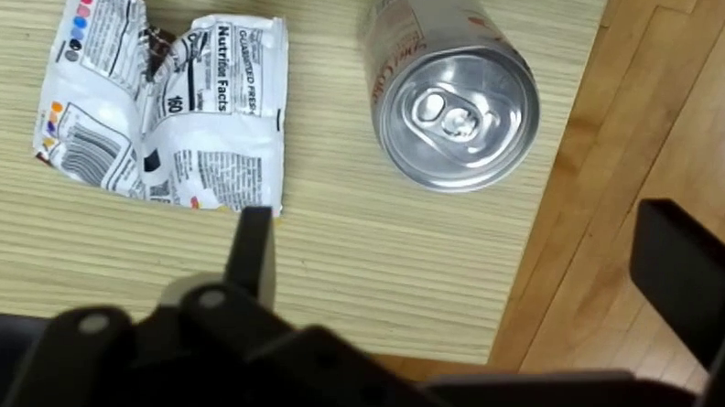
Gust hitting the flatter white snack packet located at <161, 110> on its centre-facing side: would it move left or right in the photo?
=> Left.
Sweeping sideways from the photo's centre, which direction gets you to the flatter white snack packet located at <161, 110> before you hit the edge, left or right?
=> Left.
